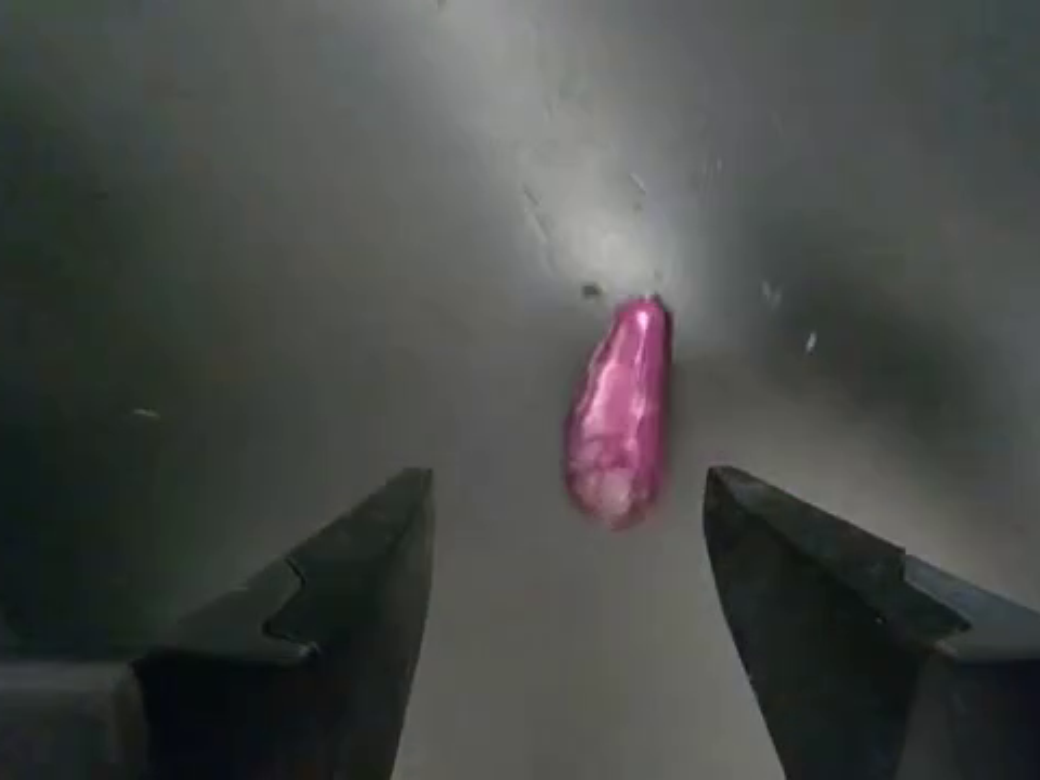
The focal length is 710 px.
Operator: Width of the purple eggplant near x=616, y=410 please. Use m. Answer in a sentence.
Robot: A gripper closing on the purple eggplant near x=616, y=410 needs an opening of about 0.023 metres.
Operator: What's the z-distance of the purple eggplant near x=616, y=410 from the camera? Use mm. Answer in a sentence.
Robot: The distance between the lens and the purple eggplant near x=616, y=410 is 169 millimetres.
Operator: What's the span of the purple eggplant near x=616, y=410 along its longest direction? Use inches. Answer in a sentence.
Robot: Along its longest axis, the purple eggplant near x=616, y=410 measures 2.2 inches.
